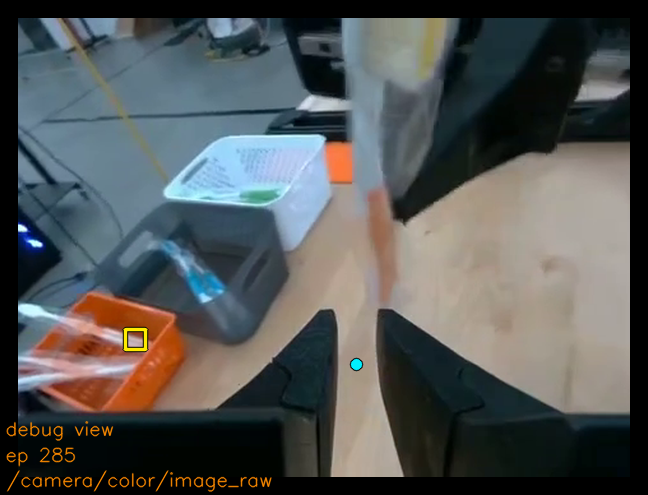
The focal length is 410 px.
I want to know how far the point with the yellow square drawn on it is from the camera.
The depth is 442mm.
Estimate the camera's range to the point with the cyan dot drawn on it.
Roughly 386mm from the viewpoint.
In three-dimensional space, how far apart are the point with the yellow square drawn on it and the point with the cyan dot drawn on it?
Roughly 242mm in a straight line.
